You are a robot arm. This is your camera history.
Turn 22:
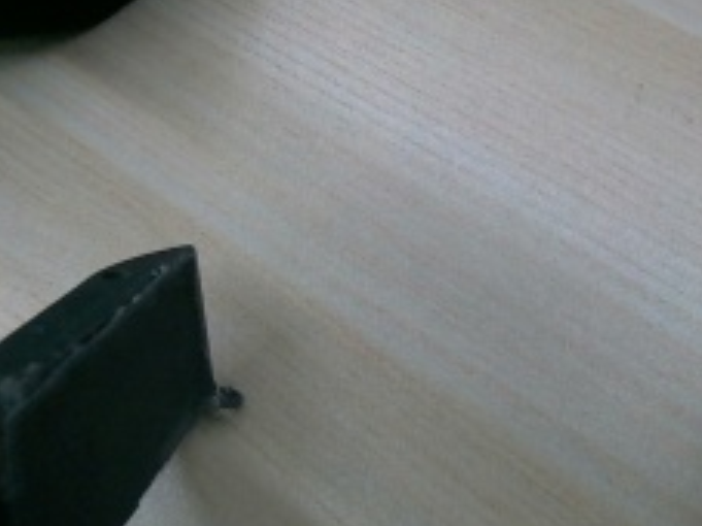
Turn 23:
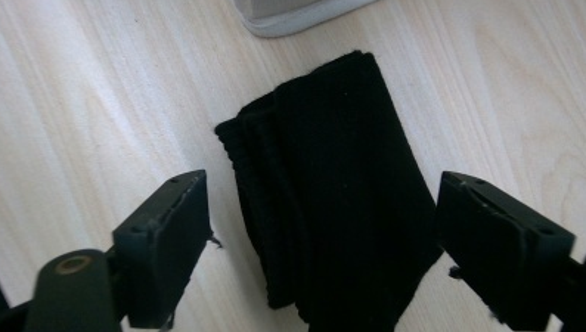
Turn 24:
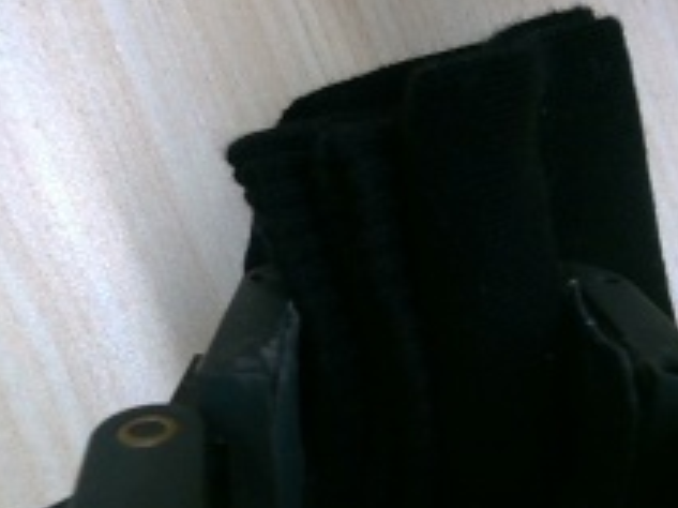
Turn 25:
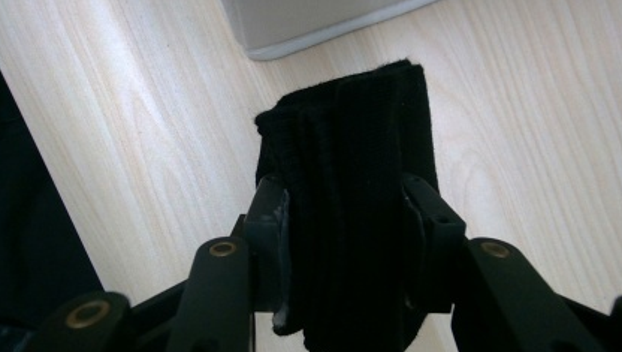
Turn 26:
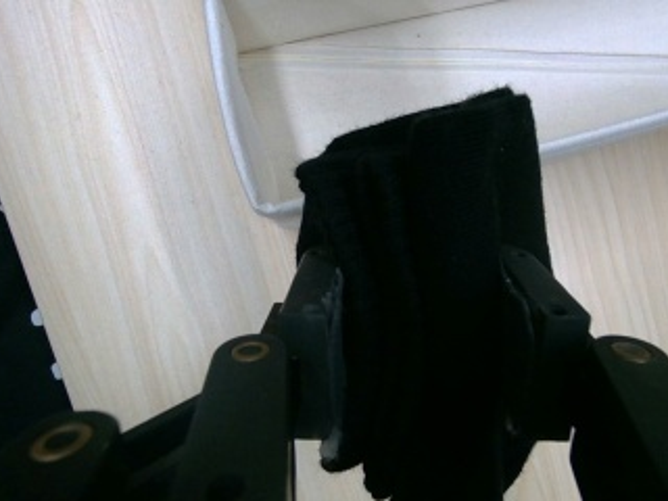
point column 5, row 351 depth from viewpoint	32.6 cm.
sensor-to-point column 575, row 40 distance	28.1 cm.
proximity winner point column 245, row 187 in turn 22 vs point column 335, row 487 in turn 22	Point column 335, row 487 in turn 22.
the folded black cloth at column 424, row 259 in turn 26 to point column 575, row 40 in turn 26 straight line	27.8 cm.
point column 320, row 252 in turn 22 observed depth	11.1 cm.
